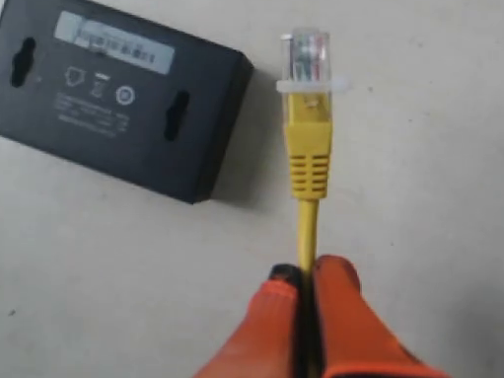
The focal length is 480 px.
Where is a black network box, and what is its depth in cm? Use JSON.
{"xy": [115, 87], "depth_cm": 16.0}
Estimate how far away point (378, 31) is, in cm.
18.0
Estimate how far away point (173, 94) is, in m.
0.159
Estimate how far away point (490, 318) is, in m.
0.176
